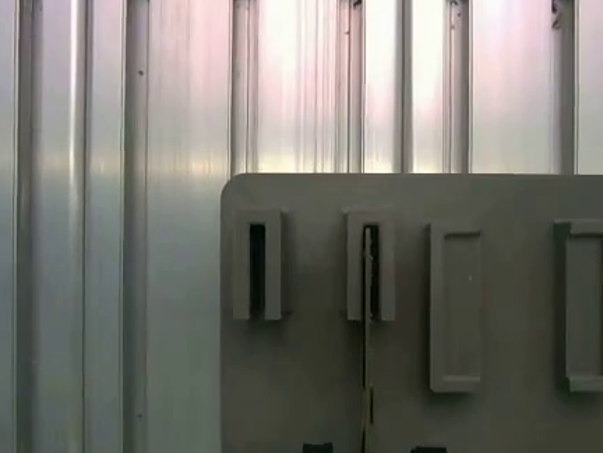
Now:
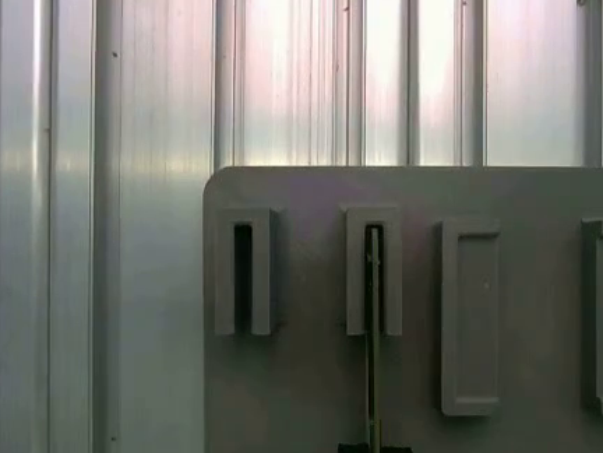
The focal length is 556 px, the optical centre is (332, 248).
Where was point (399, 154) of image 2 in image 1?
[395, 161]
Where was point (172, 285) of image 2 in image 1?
[193, 278]
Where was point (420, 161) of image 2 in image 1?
[413, 168]
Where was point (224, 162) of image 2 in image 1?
[239, 169]
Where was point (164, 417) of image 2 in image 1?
[185, 394]
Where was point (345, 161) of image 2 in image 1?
[346, 168]
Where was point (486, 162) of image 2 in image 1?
[471, 169]
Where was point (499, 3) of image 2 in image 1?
[482, 28]
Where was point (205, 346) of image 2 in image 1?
[223, 331]
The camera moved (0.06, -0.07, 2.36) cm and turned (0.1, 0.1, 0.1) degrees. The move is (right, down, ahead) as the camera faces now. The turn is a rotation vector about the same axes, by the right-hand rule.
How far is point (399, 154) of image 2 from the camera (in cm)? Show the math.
Match in image 1: (395, 161)
Lens distortion: small
Without the rotation = (395, 161) rotated by (-0.1, -0.1, -0.1) degrees = (394, 162)
Disparity in y = 162 − 154 = 8 px, too small to triangulate
Estimated depth ≈ 18.1 cm
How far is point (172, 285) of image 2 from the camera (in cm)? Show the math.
Match in image 1: (193, 278)
Lens distortion: small
Without the rotation = (193, 278) rotated by (-0.1, -0.1, -0.1) degrees = (192, 279)
Disparity in x = 192 − 172 = 20 px
Pixels from centre = 192 − 332 = -140 px
Depth = (focal length × move right − pixels from centre × move ahead) ÷ disparity = (556 × 0.06 − (-140) × 2.36) ÷ 20 = (33.36 − (-330.4)) ÷ 20 = 363.76 ÷ 20 = 18.2 cm
